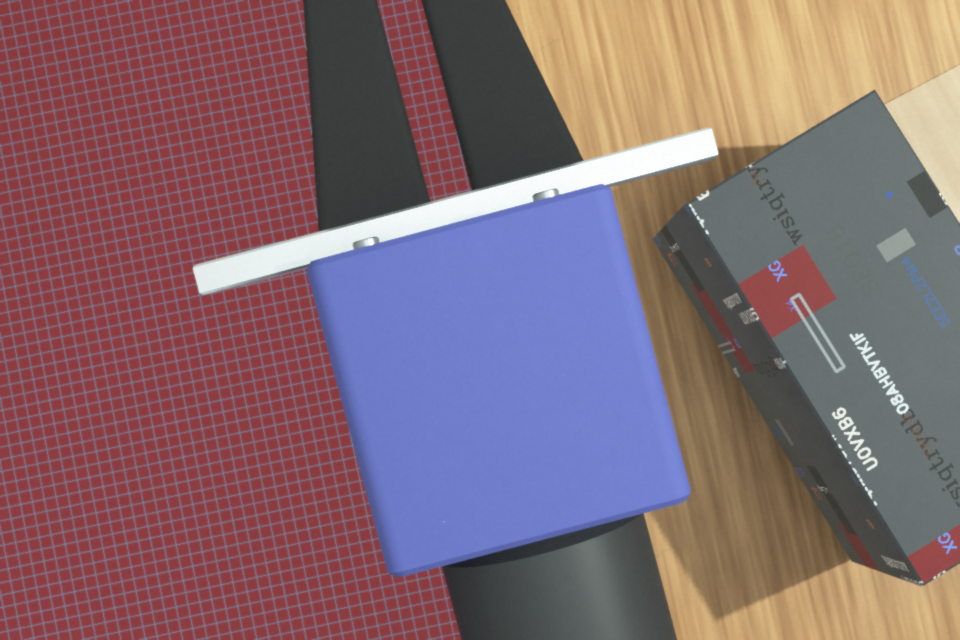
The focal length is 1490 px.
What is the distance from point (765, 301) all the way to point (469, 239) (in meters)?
0.18

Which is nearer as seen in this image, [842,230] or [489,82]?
[489,82]

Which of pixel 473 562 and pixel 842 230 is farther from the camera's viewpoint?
pixel 842 230

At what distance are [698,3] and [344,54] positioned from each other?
10.36 inches

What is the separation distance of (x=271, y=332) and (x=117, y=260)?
16.5cm

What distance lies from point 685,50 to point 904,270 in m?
0.13

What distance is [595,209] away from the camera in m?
0.27

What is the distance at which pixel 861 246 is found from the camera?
43.1cm

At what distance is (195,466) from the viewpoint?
142.5cm

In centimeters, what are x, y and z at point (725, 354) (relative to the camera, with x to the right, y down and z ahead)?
(8.4, 1.2, 50.7)

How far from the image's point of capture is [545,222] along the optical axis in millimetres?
265

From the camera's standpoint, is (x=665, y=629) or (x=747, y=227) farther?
(x=747, y=227)

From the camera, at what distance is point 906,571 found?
0.43 meters

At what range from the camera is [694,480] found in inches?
20.05

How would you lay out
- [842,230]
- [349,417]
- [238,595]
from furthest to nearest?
[238,595] → [842,230] → [349,417]

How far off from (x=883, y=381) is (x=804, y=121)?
0.411 ft

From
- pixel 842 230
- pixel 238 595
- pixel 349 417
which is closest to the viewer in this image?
pixel 349 417

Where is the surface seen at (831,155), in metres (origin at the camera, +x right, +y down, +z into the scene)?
(0.102, -0.048, 0.433)

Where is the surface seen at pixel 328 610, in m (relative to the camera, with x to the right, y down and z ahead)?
(-0.144, 0.276, 1.415)

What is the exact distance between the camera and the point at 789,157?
17.04 inches

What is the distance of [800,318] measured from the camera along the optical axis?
1.409 feet

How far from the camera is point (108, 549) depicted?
1419mm

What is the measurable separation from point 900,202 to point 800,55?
0.348 ft
